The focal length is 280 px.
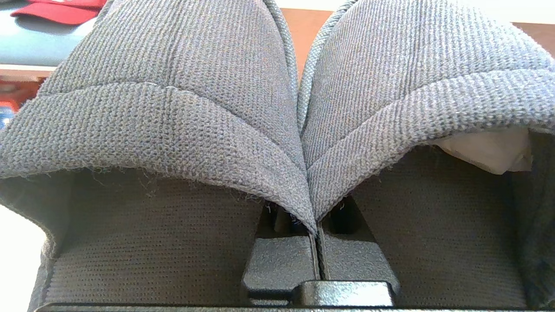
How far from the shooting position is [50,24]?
0.657 meters
